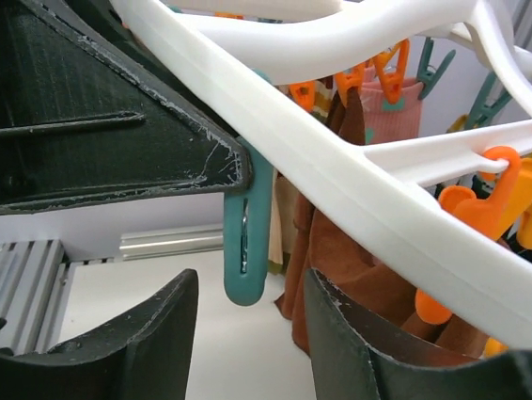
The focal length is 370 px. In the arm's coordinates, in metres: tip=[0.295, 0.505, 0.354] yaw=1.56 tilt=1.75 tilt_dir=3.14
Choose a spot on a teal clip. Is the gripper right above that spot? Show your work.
Teal clip: pixel (244, 247)
Going straight down, the gripper lands at: (251, 279)
Offset right in the picture ≈ -0.004 m
Offset up in the picture ≈ -0.015 m, after correcting for the viewing angle (in raw pixels, the point is above the landing spot)
Picture right, in the arm's axes = (cos(yaw), sin(yaw)) = (cos(1.56), sin(1.56)) = (0.011, 1.000)
Picture up, in the arm's axes = (-sin(yaw), cos(yaw)) = (-1.000, 0.011)
Move = offset right × picture right + offset up × picture up = -0.004 × (0.011, 1.000) + (-0.015) × (-1.000, 0.011) = (0.015, -0.004) m
Goal = tip + move = (0.295, 0.505) + (0.015, -0.004) = (0.310, 0.501) m
Distance to move = √(0.015² + (-0.004)²) = 0.016 m
Lined up (within 0.02 m)? 0.016 < 0.02, so yes
